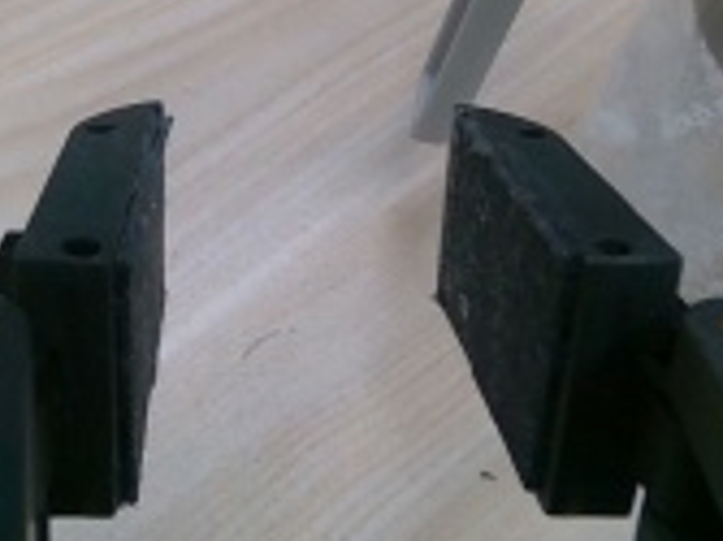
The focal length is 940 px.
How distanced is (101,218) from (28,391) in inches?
0.86

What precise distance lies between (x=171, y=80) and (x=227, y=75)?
0.045 ft

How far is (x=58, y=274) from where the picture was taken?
0.077 metres

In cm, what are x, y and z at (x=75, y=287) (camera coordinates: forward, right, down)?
(7.8, -2.4, 0.1)

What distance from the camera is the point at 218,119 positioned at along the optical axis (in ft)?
0.705

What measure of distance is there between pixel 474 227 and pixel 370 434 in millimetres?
83

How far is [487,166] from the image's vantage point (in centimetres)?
10.0

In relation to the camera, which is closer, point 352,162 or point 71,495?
point 71,495

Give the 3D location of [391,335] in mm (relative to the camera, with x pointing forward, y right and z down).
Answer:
(192, 5, 13)

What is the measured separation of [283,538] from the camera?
16.6 cm

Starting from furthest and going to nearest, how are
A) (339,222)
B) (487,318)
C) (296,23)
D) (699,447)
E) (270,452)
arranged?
1. (296,23)
2. (339,222)
3. (270,452)
4. (487,318)
5. (699,447)

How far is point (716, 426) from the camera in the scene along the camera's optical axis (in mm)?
72

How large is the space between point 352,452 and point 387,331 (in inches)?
1.06

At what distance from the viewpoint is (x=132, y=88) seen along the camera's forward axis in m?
0.216

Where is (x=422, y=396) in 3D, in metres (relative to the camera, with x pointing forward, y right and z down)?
(0.185, 0.011, 0.024)

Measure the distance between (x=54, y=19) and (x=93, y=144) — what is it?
0.471 ft

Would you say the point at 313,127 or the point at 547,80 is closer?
the point at 313,127

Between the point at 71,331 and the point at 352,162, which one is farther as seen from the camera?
the point at 352,162

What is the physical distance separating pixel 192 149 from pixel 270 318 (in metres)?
0.046

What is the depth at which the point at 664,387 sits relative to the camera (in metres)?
0.082

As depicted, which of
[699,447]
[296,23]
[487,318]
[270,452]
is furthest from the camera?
[296,23]

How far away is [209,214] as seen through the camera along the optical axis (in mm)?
200

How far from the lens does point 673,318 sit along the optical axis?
0.274 ft
